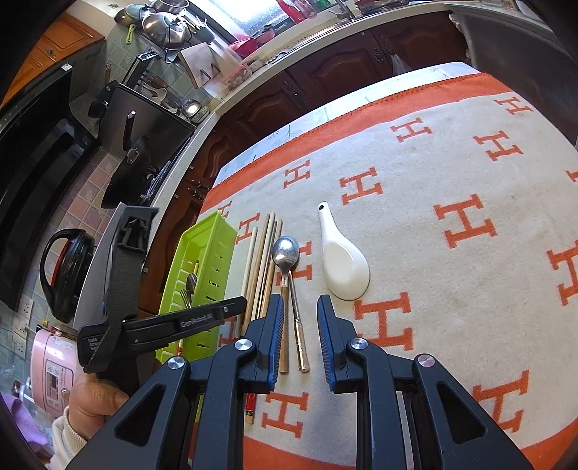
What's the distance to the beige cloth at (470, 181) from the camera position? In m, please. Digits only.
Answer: 0.156
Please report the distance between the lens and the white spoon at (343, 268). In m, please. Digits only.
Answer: 0.185
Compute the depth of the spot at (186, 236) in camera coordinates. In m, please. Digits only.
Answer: 0.373
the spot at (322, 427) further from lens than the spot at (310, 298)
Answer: no
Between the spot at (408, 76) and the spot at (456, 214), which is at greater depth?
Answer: spot at (408, 76)
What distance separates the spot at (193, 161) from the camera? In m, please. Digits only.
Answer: 0.654
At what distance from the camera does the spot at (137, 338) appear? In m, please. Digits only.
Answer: 0.108
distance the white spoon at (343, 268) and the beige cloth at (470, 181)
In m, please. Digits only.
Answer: 0.150
